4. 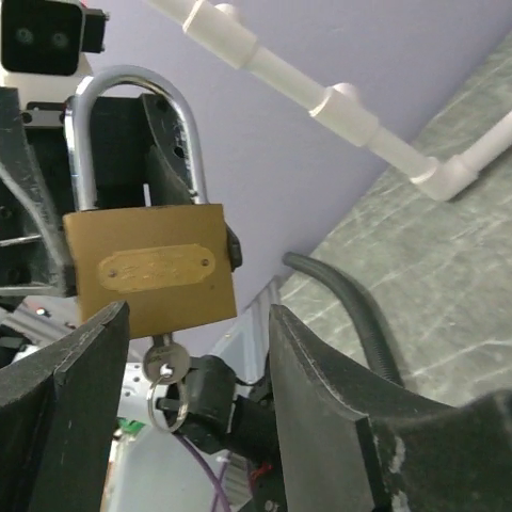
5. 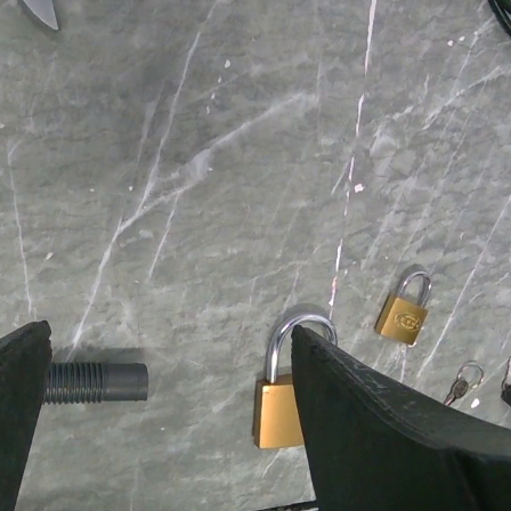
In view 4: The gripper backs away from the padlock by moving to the right.
